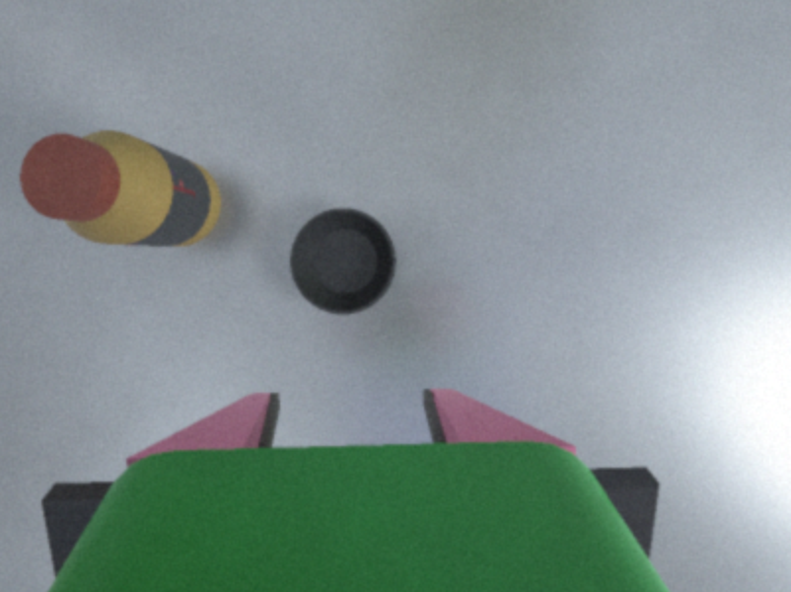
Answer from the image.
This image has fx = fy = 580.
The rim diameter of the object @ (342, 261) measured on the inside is 47 millimeters.
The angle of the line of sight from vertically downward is 4 deg.
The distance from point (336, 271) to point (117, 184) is 116 millimeters.
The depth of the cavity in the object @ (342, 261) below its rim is 13 millimeters.
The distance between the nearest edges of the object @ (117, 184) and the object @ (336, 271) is 44 millimeters.
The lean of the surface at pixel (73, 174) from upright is 90 deg.
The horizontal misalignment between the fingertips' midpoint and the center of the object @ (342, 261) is 40 millimeters.
